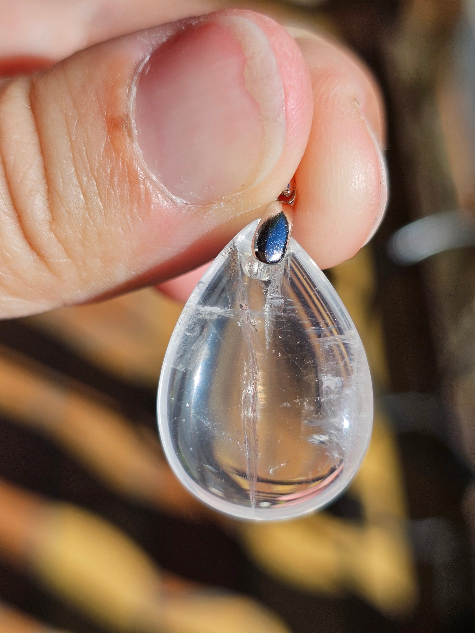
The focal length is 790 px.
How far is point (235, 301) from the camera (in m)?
0.061
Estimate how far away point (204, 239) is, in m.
0.065
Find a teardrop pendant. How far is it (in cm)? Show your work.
Position in the image: (264, 388)
Opposite edges: (256, 221), (269, 517)
Apparent span = √((269 − 256)² + (517 − 221)²) = 296 px
True span ≈ 2.2 cm
Depth = focal length × true span ÷ apparent span = 790 × 2.2 ÷ 296 = 5.9 cm
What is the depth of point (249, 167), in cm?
6.0
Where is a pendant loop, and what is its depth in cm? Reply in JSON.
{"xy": [275, 228], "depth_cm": 6.0}
